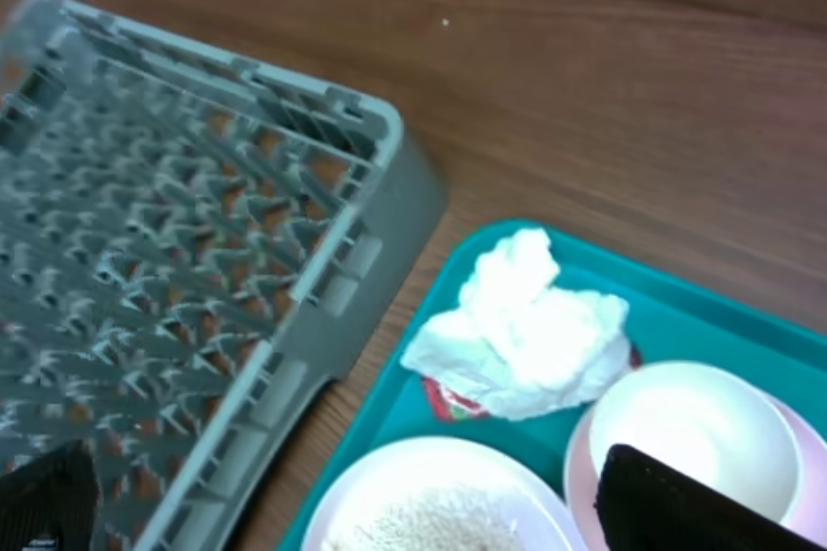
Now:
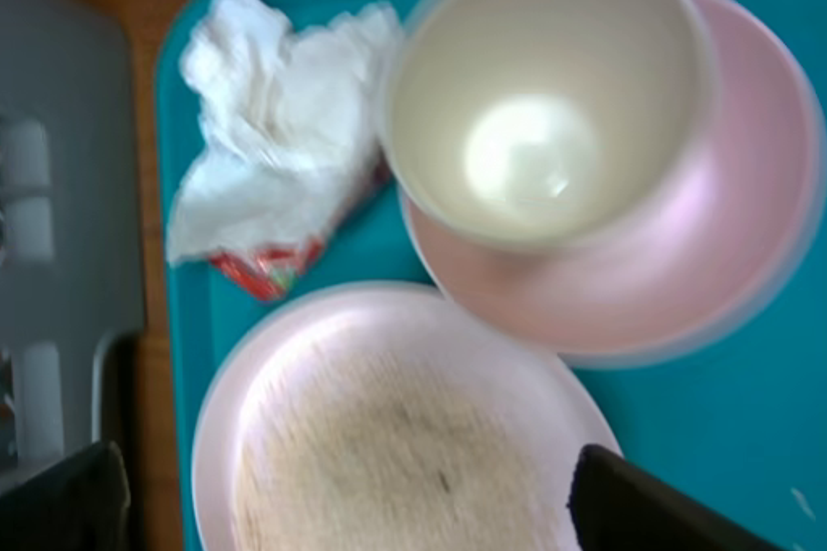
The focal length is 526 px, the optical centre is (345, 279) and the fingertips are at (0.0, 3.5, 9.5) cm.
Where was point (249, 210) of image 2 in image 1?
[469, 368]
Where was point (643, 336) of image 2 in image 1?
out of view
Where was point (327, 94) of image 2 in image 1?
[557, 338]
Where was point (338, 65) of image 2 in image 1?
[576, 325]
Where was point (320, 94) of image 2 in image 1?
[555, 335]
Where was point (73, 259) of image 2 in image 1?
[345, 322]
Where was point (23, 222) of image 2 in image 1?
[340, 289]
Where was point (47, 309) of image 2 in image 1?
[317, 344]
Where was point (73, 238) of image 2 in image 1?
[353, 310]
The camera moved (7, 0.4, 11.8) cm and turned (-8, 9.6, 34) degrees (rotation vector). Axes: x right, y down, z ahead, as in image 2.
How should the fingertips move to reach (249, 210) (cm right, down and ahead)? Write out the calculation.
Match in image 1: (469, 368)
Lens distortion: small
With the camera's turn undone = (469, 368) rotated by (8, -9.6, -34) degrees = (390, 240)
Disparity in x = 390 - 249 = 141 px
Pixels from centre = 390 - 345 = 45 px
Depth = (focal length * move right - pixels from centre * move ahead) / disparity = (526 * 7 - 45 * 11.8) / 141 = (3682 - 531) / 141 = 3151 / 141 = 22.3 cm
Right of the camera = (x - centre x) * depth / focal length = (249 - 345) * 22.3 / 526 = -4.1 cm
Down from the camera = (y - centre y) * depth / focal length = (210 - 279) * 22.3 / 526 = -2.9 cm
From the fingertips = (right, down, depth) - fingertips = (-4.1, -2.9, 22.3) - (0.0, 3.5, 9.5) = (-4.1, -6.4, 12.8) cm
Between the fingers? no
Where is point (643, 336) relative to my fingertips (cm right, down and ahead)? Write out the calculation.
Match in image 1: out of view, so can't triangulate
Estimated depth ~ 16.1 cm
Right of the camera = (x - centre x) * depth / focal length = (643 - 345) * 16.1 / 526 = 9.1 cm
Down from the camera = (y - centre y) * depth / focal length = (336 - 279) * 16.1 / 526 = 1.7 cm
From the fingertips = (right, down, depth) - fingertips = (9.1, 1.7, 16.1) - (0.0, 3.5, 9.5) = (9.1, -1.8, 6.6) cm
Between the fingers? no
